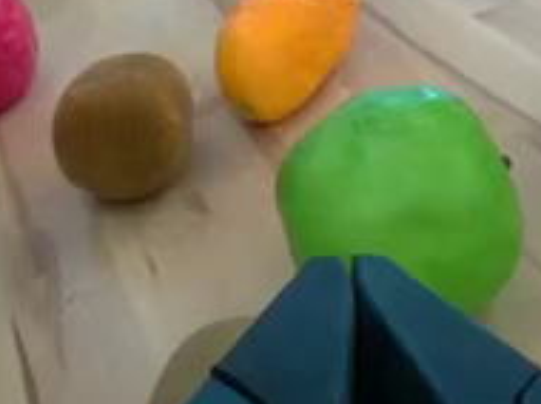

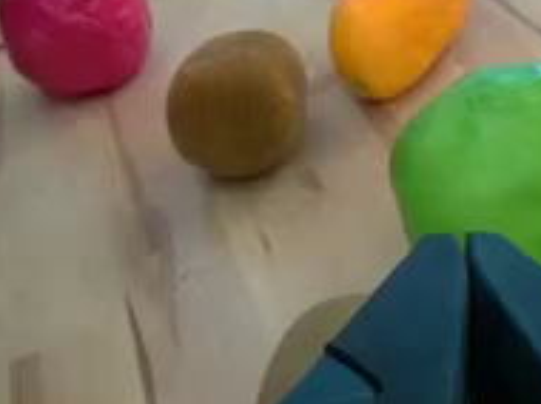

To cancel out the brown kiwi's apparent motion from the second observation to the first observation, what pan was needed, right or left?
left
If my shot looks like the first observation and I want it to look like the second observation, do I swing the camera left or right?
left
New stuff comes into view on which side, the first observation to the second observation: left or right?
left
